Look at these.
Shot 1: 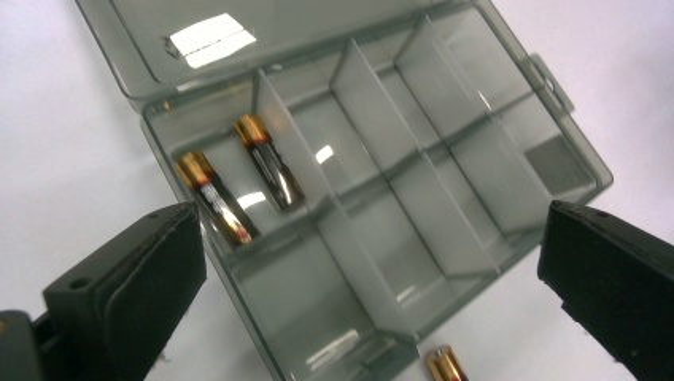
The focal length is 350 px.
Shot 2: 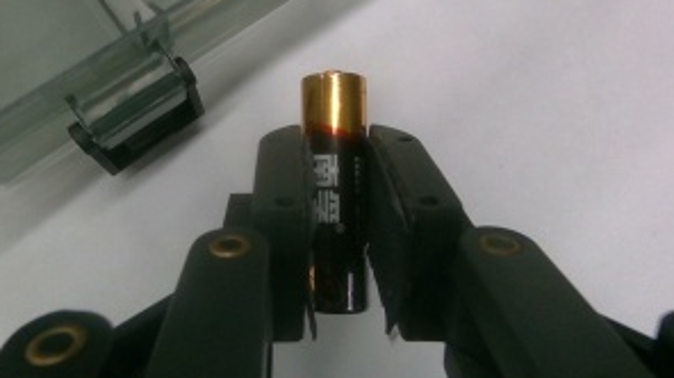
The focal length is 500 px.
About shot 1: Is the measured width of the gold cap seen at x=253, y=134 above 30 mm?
no
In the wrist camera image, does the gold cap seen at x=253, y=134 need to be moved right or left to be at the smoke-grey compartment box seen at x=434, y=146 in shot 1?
right
